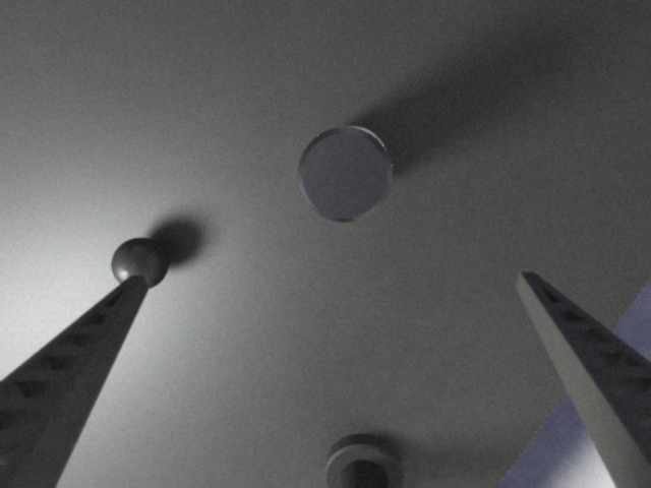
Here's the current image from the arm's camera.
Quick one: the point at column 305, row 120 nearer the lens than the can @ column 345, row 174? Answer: No.
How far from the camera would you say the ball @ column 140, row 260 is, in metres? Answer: 0.411 m.
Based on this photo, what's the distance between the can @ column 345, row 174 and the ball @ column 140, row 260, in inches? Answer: 9.1 in.
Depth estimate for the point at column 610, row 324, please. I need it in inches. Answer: 16.9 in.
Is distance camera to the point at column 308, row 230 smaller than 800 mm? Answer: Yes.
